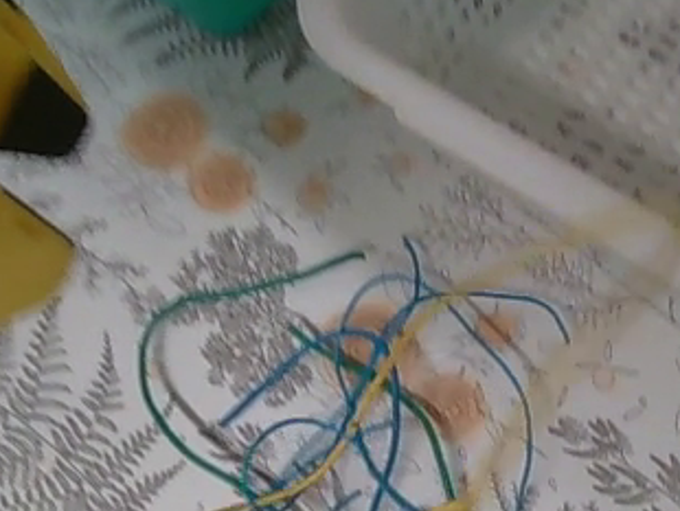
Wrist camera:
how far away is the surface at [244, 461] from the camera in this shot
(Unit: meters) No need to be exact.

0.35 meters.

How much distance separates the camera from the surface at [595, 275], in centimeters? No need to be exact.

36 centimeters.

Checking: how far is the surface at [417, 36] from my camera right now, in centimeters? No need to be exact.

36 centimeters.

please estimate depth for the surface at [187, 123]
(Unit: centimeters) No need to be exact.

42 centimeters.

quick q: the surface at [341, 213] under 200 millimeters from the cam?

No.

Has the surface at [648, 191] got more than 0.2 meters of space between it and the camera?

Yes.

